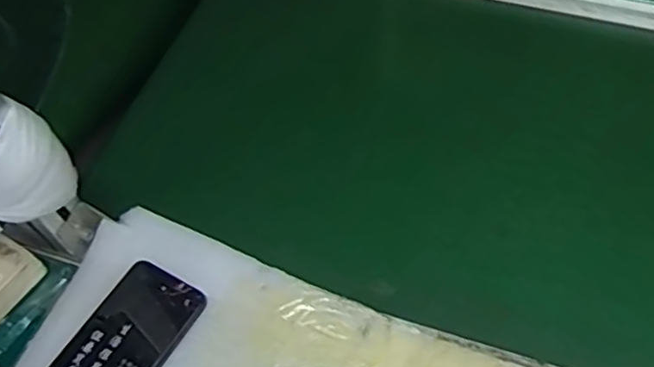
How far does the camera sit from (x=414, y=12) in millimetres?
712

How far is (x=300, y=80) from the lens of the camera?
2.345 feet

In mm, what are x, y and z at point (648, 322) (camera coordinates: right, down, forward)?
(357, 154, 714)

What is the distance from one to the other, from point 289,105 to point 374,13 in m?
0.134

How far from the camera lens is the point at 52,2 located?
0.793 metres

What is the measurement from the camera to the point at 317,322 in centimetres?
54.8

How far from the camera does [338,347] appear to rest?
1.759ft

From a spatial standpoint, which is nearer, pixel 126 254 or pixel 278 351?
pixel 278 351

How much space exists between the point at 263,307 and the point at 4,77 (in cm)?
42.4

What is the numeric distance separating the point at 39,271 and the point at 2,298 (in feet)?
0.122

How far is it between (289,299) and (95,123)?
1.092 feet

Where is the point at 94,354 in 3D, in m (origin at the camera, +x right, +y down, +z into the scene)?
(-0.187, 0.138, 0.543)

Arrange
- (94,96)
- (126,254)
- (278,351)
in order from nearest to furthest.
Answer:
(278,351), (126,254), (94,96)

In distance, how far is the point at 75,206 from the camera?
1.965 feet

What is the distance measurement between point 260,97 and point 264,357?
0.285m

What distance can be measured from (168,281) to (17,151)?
15.9 centimetres

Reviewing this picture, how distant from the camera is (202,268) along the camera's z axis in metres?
0.586

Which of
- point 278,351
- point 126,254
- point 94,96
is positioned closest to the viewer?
point 278,351

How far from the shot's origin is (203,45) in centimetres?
71.3

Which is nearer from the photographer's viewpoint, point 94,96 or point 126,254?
point 126,254

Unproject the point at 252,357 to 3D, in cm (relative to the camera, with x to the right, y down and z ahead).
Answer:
(-6.0, 14.2, 54.0)

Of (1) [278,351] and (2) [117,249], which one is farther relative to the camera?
(2) [117,249]

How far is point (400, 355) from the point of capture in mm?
529
